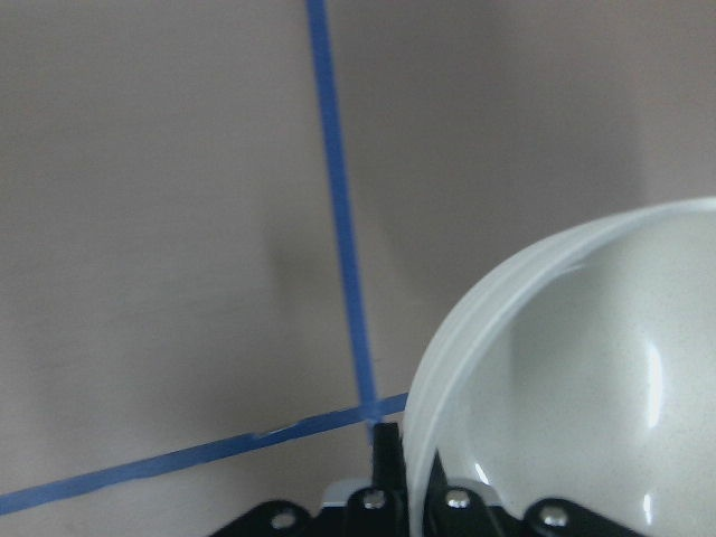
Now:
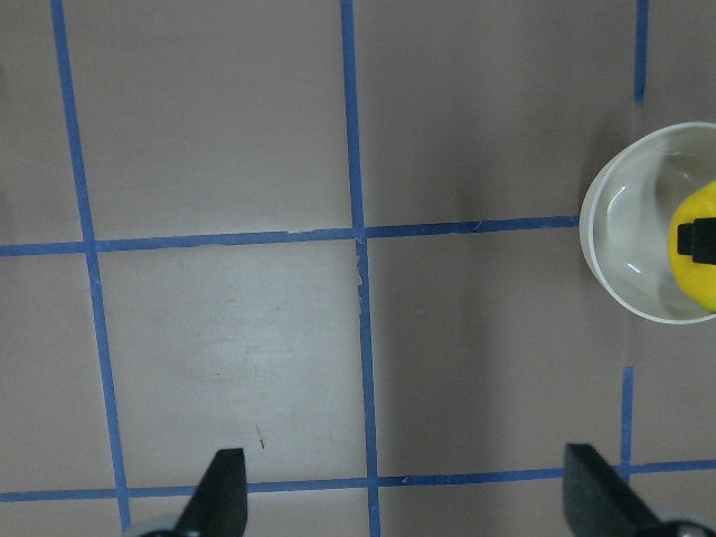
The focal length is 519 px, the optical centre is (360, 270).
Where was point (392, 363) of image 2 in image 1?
out of view
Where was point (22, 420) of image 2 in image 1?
out of view
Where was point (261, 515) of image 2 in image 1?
out of view
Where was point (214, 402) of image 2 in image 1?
out of view
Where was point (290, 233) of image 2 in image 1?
[301, 421]
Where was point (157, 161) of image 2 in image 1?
[56, 347]
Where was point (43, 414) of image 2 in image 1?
out of view
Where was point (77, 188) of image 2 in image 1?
out of view
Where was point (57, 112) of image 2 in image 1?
out of view
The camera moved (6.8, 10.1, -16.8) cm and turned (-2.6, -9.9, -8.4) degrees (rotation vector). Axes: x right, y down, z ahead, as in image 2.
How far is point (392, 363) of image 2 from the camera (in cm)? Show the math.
In image 1: out of view, so can't triangulate
Depth ≈ 47.9 cm
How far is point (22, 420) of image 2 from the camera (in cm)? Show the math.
In image 1: out of view, so can't triangulate
Depth ≈ 48.8 cm
